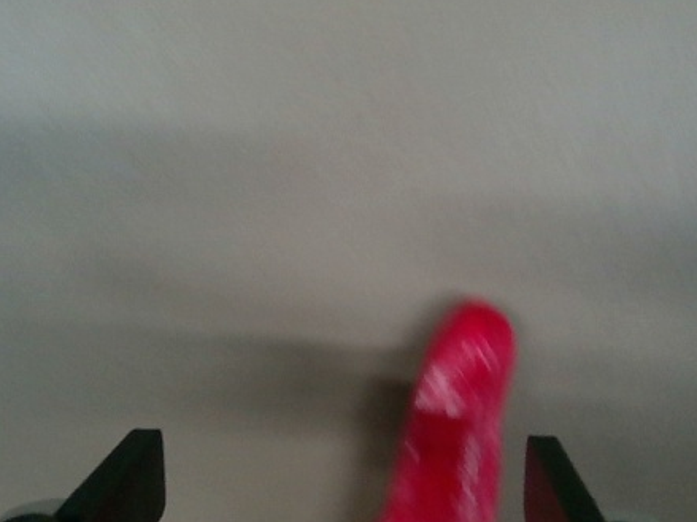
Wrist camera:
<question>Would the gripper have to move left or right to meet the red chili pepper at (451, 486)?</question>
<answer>I'd say right.</answer>
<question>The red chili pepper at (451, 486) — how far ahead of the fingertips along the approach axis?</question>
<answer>Around 0.9 inches to go.</answer>
